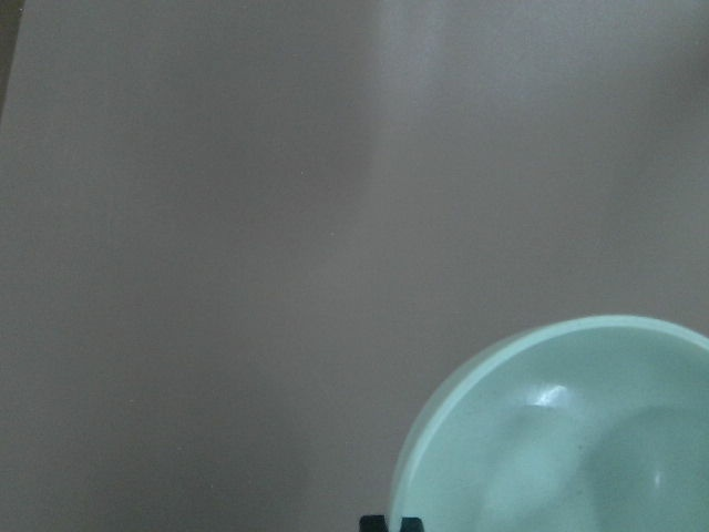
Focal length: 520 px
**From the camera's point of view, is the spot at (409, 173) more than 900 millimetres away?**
No

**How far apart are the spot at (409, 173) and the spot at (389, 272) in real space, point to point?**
The distance is about 71 millimetres.

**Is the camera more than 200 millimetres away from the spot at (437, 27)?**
Yes

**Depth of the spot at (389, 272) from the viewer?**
Roughly 365 millimetres.

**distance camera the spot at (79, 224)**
The spot at (79, 224) sits about 327 millimetres away.

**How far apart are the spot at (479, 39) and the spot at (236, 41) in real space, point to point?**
Close to 167 millimetres.

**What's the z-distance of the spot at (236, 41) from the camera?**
334 millimetres from the camera.

